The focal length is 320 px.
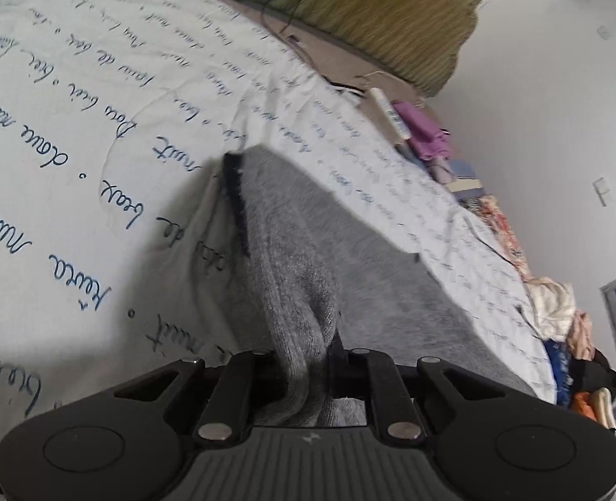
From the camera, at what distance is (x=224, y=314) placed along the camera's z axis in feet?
0.640

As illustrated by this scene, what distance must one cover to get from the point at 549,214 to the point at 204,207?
1988mm

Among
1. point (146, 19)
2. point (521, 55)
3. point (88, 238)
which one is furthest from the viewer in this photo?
point (521, 55)

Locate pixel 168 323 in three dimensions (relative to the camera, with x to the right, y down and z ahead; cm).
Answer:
(-7.9, 4.1, 16.7)

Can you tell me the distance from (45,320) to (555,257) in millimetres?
2128

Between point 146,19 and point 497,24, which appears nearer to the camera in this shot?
point 146,19

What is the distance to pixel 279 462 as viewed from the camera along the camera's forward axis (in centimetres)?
5.0

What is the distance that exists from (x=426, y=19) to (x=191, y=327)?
1358mm

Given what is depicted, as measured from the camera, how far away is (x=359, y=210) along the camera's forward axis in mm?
368

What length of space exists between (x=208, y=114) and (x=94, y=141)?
11.9cm

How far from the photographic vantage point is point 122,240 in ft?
0.558

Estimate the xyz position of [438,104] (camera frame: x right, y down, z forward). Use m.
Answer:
(0.857, -0.959, 1.837)

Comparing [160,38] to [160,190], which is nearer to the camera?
[160,190]

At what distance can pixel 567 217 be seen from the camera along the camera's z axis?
1.427 meters

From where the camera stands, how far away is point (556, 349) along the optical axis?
738 millimetres

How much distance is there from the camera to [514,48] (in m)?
1.376

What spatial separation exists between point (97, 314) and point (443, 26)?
4.929 feet

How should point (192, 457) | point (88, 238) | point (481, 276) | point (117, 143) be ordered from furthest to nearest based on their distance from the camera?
1. point (481, 276)
2. point (117, 143)
3. point (88, 238)
4. point (192, 457)

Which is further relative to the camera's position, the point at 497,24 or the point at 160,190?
the point at 497,24

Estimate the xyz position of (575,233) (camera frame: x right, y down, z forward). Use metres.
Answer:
(1.575, -0.114, 1.403)

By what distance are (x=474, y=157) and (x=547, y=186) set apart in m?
0.504

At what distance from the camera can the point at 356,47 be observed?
1030 millimetres

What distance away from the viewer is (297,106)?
0.391m
